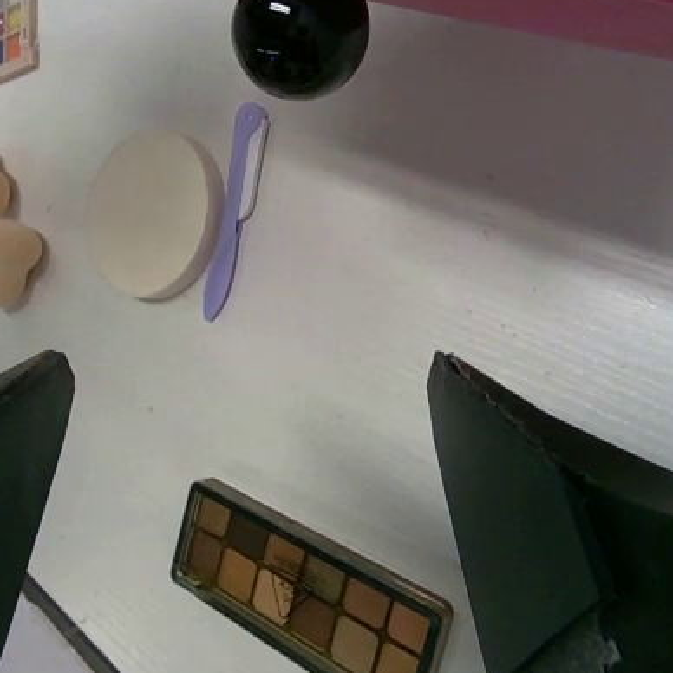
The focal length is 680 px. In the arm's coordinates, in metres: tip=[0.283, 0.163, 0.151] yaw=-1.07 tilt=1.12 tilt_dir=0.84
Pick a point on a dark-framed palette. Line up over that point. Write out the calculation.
Dark-framed palette: pixel (313, 587)
Going straight down, the gripper lands at: (461, 374)
Gap right in the picture ≈ -0.066 m
Gap up in the picture ≈ -0.089 m
Picture right, in the arm's axes = (cos(yaw), sin(yaw)) = (cos(-1.07), sin(-1.07)) = (0.480, -0.877)
Picture up, in the arm's axes = (-sin(yaw), cos(yaw)) = (0.877, 0.480)
Move = gap right × picture right + gap up × picture up = -0.066 × (0.480, -0.877) + (-0.089) × (0.877, 0.480) = (-0.110, 0.015) m
New position = tip + move = (0.283, 0.163) + (-0.110, 0.015) = (0.173, 0.178) m
Distance to move = √((-0.110)² + 0.015²) = 0.111 m
Lined up before moving (within 0.02 m)? 0.111 ≥ 0.02, so no
